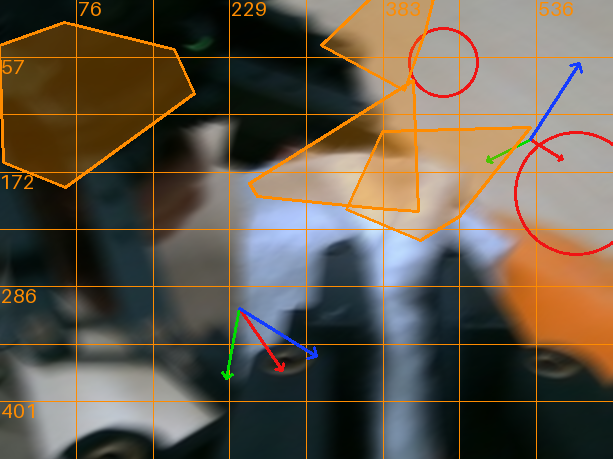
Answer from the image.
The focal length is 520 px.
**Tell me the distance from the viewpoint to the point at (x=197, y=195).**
It's roughly 7.5in from the lens.

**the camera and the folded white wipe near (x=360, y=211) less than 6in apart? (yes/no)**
Yes.

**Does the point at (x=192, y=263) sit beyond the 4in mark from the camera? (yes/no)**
Yes.

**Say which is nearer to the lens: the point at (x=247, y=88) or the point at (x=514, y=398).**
That would be the point at (x=514, y=398).

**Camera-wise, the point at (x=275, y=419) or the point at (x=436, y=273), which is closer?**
The point at (x=275, y=419) is closer.

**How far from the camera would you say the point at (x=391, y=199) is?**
It's about 4.0in away.

